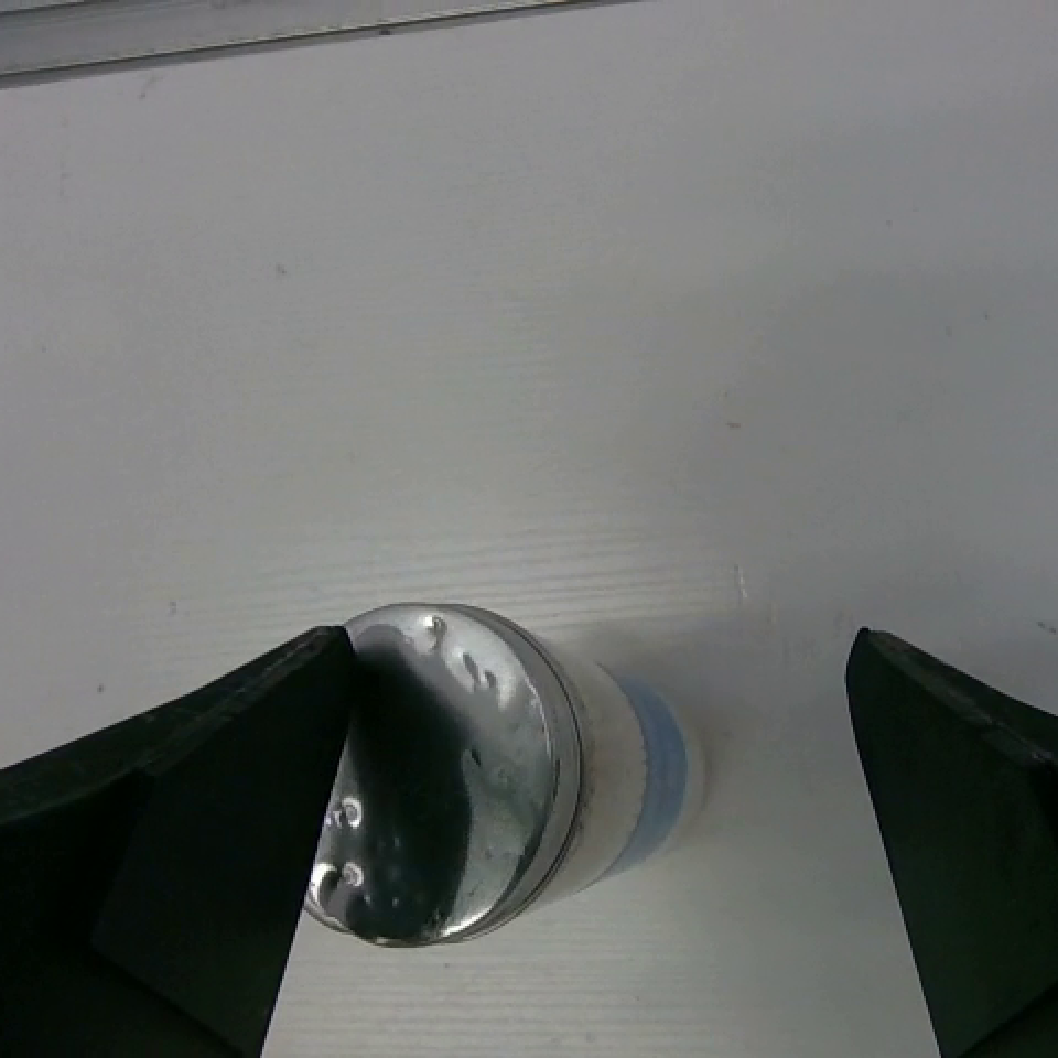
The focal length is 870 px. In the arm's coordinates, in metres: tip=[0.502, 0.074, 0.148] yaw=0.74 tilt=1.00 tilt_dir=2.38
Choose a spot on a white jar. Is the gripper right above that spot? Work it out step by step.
White jar: pixel (477, 776)
Going straight down, the gripper lands at: (645, 647)
Offset right in the picture ≈ -0.020 m
Offset up in the picture ≈ -0.021 m
Picture right, in the arm's axes = (cos(yaw), sin(yaw)) = (cos(0.74), sin(0.74)) = (0.738, 0.674)
Picture up, in the arm's axes = (-sin(yaw), cos(yaw)) = (-0.674, 0.738)
Move = offset right * picture right + offset up * picture up = -0.020 * (0.738, 0.674) + (-0.021) * (-0.674, 0.738) = (-0.001, -0.029) m
Target = tip + move = (0.502, 0.074) + (-0.001, -0.029) = (0.501, 0.045) m
Distance to move = sqrt((-0.001)^2 + (-0.029)^2) = 0.029 m
Lined up (within 0.02 m)? 0.029 >= 0.02, so no
